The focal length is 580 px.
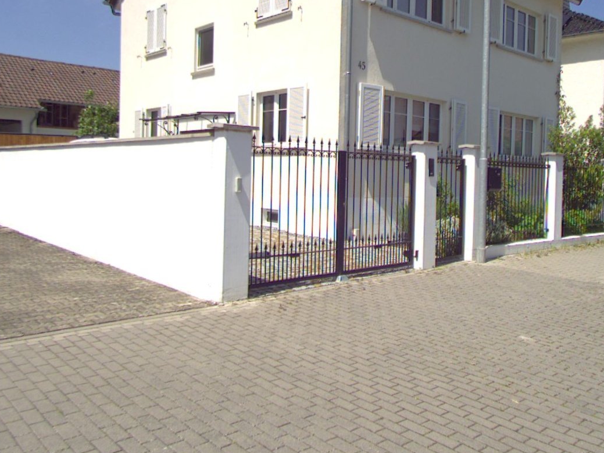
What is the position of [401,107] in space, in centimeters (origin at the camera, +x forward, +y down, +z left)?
(1279, -259, -226)

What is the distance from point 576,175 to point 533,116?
2444 millimetres

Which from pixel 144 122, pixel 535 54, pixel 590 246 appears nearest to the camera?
pixel 590 246

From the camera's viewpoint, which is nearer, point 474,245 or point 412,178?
point 412,178

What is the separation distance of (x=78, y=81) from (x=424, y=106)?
22188mm

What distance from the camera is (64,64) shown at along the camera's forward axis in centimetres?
3090

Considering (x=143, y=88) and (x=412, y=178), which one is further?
(x=143, y=88)

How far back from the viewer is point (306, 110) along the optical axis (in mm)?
11737

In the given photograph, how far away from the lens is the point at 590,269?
8.87 m

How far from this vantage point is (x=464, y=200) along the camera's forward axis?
9349mm

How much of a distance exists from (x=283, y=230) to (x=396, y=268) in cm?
437

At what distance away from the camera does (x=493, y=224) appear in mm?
9950

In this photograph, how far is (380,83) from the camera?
11768 millimetres

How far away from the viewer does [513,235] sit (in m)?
10.3

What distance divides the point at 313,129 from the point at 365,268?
453 cm

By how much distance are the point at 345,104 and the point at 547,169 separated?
4.15 metres

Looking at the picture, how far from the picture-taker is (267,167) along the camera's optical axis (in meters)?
12.9

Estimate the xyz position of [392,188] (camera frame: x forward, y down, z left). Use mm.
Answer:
(12313, -799, -1951)

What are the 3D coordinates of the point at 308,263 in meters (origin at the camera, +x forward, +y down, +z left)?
(8.58, 0.52, -0.11)

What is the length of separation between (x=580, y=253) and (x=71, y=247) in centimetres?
887

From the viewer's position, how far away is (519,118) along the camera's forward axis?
1609 centimetres

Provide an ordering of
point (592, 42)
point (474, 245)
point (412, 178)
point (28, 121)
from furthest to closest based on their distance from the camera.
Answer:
point (28, 121), point (592, 42), point (474, 245), point (412, 178)

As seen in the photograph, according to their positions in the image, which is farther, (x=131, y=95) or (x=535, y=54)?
(x=131, y=95)
